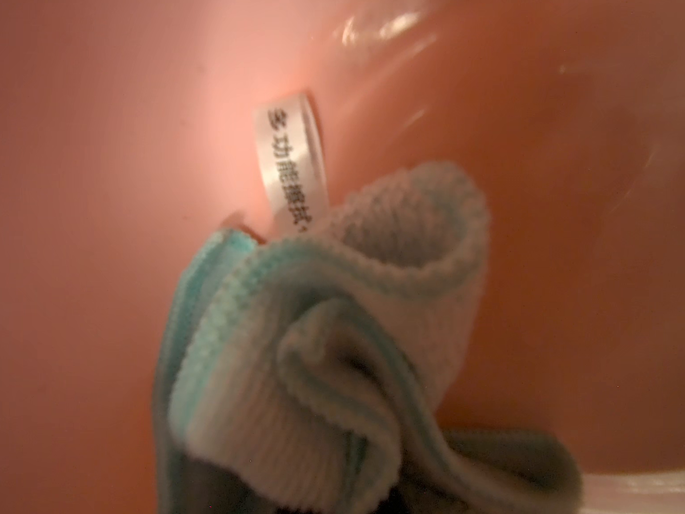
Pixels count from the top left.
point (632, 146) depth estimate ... 2.6 inches
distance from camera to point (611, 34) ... 2.3 inches
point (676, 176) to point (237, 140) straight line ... 3.7 inches
